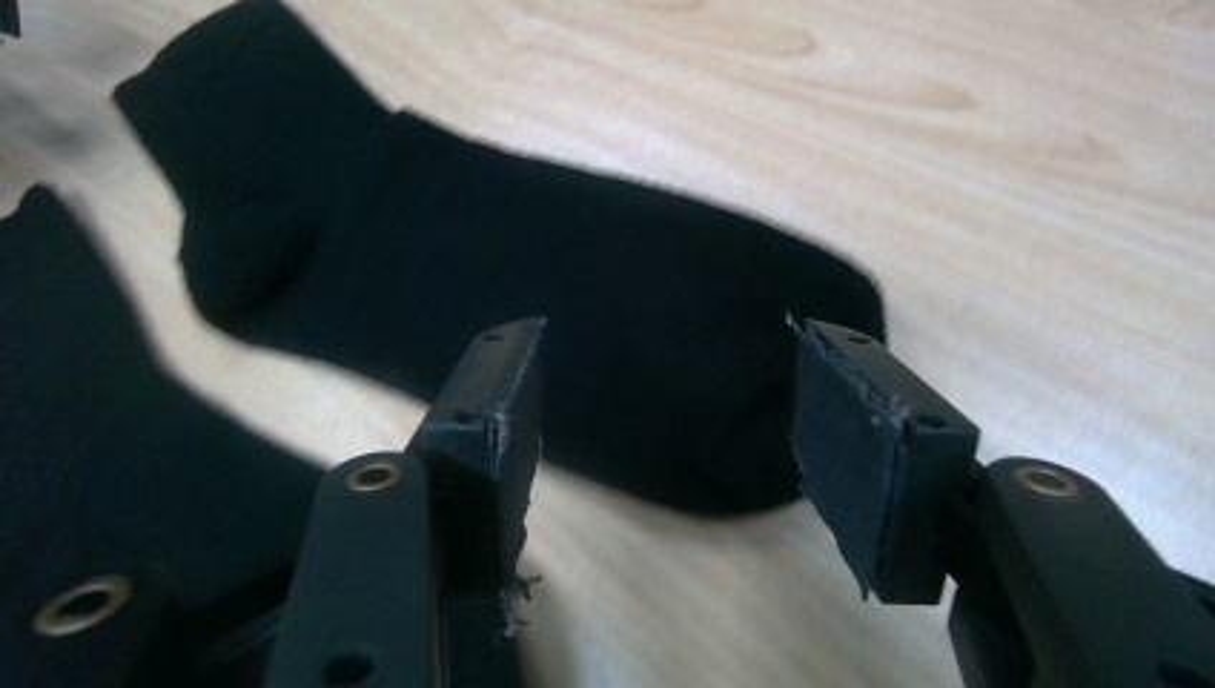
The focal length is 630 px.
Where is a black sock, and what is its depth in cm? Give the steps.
Location: (385, 236)
Endpoints: (417, 395), (523, 160)
Apparent size = √((523 - 417)² + (395 - 160)²) = 258 px
Physical size ≈ 7.8 cm
Depth = focal length × physical size / apparent size = 630 × 7.8 / 258 = 19.0 cm
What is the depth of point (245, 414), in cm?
17.5
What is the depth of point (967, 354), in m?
0.151
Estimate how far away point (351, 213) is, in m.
0.194
